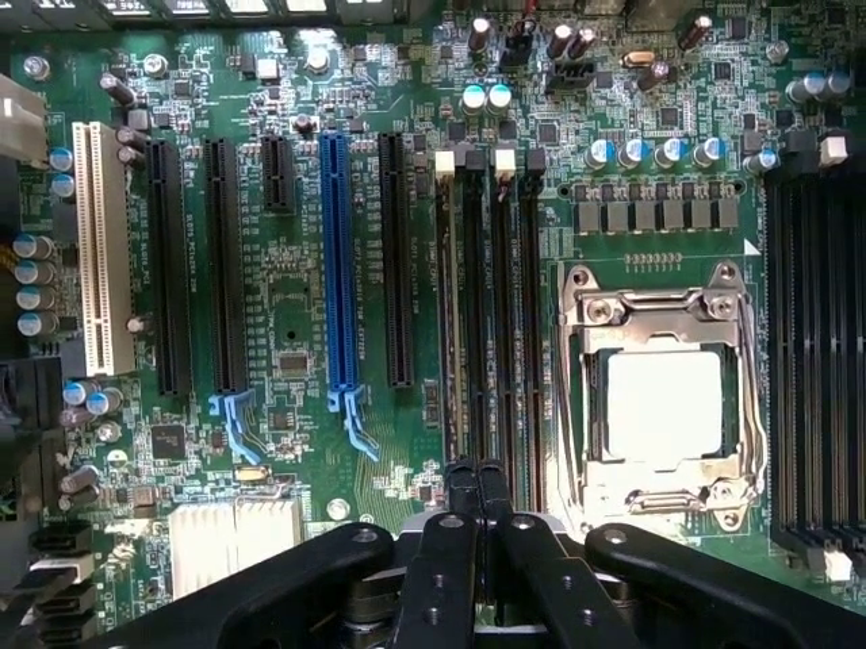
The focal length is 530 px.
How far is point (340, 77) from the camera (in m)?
0.193
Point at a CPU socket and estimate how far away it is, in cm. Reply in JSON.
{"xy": [663, 436], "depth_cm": 19.4}
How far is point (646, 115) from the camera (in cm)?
19.7
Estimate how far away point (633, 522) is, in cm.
19.9
